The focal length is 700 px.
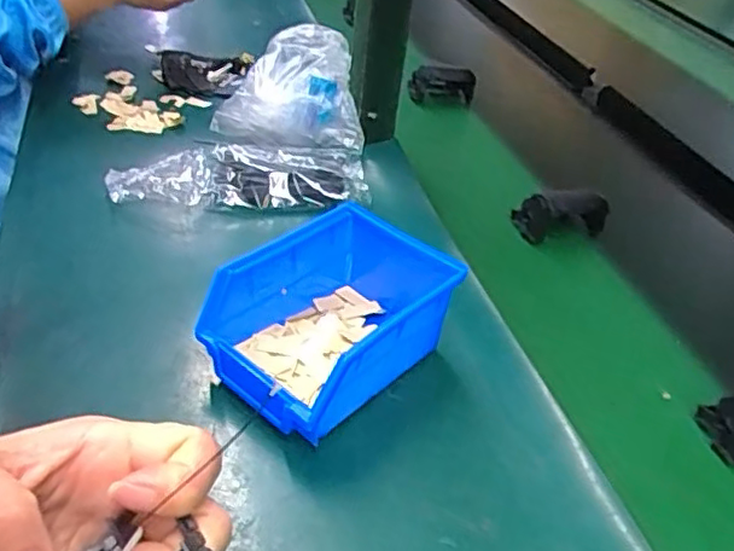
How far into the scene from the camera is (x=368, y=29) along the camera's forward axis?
2.108 ft

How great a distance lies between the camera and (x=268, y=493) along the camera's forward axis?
1.285 ft

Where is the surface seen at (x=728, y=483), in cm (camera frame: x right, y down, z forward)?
(22.1, 12.7, 42.7)

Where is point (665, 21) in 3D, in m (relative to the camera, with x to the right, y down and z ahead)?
(0.505, -0.429, 1.183)

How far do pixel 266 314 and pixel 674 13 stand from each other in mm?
1040

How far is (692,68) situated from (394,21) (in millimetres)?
634

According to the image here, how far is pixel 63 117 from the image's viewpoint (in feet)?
2.409

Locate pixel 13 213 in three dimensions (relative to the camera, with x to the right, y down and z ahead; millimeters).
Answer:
(-295, -52, 585)

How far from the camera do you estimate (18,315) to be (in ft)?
1.626

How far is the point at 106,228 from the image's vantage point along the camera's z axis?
0.583m

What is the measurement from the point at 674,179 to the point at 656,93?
10.83 inches

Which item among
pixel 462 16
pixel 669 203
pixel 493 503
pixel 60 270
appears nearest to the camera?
pixel 493 503

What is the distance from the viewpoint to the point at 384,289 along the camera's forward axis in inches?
19.95

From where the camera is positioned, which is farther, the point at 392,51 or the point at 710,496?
the point at 392,51

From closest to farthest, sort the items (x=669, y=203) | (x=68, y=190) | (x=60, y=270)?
(x=60, y=270)
(x=68, y=190)
(x=669, y=203)

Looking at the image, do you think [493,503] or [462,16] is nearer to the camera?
[493,503]

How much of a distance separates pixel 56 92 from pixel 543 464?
65.7cm

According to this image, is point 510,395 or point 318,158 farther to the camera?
point 318,158

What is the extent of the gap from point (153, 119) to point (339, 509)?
491 millimetres

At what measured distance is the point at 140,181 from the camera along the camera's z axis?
60.8 cm

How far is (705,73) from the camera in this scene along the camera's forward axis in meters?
1.051

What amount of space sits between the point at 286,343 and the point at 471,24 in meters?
0.814

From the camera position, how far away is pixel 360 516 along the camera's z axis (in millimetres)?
385
